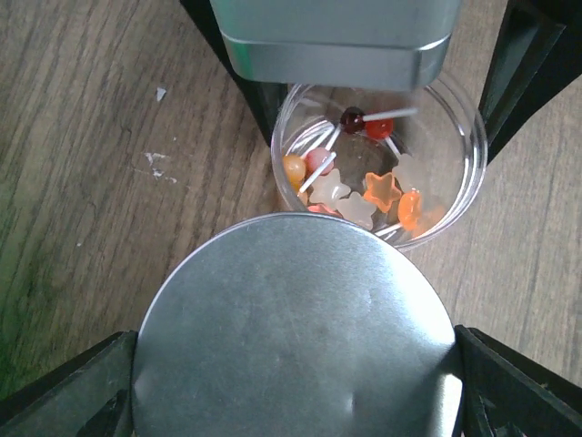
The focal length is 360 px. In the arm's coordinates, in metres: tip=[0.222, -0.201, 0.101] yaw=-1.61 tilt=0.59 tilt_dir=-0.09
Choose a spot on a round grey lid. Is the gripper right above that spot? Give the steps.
Round grey lid: pixel (291, 320)
Where the gripper would land: (296, 351)
Error right in the picture ≈ -0.001 m
Error up in the picture ≈ 0.010 m
Picture right, in the arm's axes = (cos(yaw), sin(yaw)) = (cos(-1.61), sin(-1.61)) = (-0.039, -0.999)
Picture up, in the arm's axes = (-sin(yaw), cos(yaw)) = (0.999, -0.039)
Move = error right * picture right + error up * picture up = -0.001 * (-0.039, -0.999) + 0.010 * (0.999, -0.039) = (0.010, 0.001) m
New position = tip + move = (0.222, -0.201) + (0.010, 0.001) = (0.232, -0.200) m
Length of the move = sqrt(0.010^2 + 0.001^2) = 0.010 m
Lined up (within 0.02 m)? 0.010 < 0.02, so yes
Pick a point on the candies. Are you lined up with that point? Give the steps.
Candies: pixel (356, 210)
Where the gripper would land: (296, 351)
Error right in the picture ≈ 0.034 m
Error up in the picture ≈ 0.054 m
Picture right, in the arm's axes = (cos(yaw), sin(yaw)) = (cos(-1.61), sin(-1.61)) = (-0.039, -0.999)
Picture up, in the arm's axes = (-sin(yaw), cos(yaw)) = (0.999, -0.039)
Move = error right * picture right + error up * picture up = 0.034 * (-0.039, -0.999) + 0.054 * (0.999, -0.039) = (0.053, -0.036) m
New position = tip + move = (0.222, -0.201) + (0.053, -0.036) = (0.275, -0.237) m
Length of the move = sqrt(0.053^2 + (-0.036)^2) = 0.064 m
Lined up (within 0.02 m)? 0.064 >= 0.02, so no
